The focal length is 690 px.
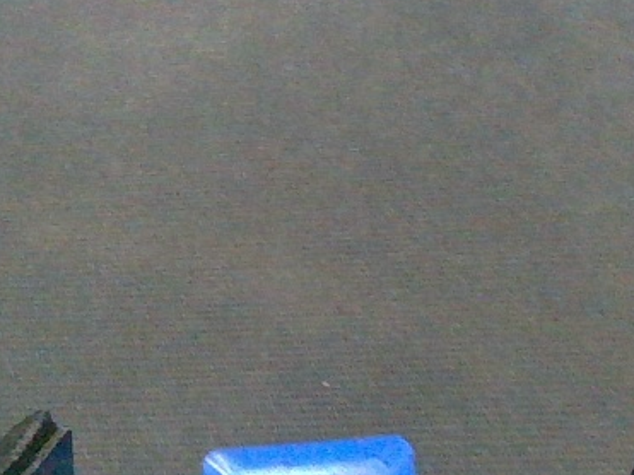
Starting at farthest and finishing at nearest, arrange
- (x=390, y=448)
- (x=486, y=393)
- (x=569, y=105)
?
(x=569, y=105)
(x=486, y=393)
(x=390, y=448)

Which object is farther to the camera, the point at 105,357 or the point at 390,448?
the point at 105,357

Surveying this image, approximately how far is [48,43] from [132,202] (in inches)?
4.30

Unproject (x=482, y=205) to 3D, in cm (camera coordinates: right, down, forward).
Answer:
(6.2, -1.2, 26.1)

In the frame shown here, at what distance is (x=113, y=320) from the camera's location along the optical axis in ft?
0.78

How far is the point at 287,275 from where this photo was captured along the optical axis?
24.6cm

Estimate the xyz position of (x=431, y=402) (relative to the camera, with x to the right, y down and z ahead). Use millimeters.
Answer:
(36, 53, 218)

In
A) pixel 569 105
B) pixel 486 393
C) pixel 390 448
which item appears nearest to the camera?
pixel 390 448

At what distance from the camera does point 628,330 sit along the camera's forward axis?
230 millimetres

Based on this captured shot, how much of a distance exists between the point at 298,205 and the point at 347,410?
8.3 cm

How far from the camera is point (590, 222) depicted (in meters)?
0.26

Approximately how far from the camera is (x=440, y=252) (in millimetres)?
250

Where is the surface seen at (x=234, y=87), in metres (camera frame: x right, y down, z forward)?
(-0.036, -0.065, 0.301)

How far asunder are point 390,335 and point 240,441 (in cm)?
6.1

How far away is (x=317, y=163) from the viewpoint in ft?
0.90

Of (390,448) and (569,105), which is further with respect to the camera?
(569,105)

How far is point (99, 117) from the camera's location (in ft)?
0.96

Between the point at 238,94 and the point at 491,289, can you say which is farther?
the point at 238,94

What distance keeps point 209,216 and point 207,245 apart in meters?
0.01

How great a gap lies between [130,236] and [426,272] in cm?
11.0

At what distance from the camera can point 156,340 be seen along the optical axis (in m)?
0.23

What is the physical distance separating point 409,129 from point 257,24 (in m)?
0.09

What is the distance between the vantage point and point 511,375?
222 mm
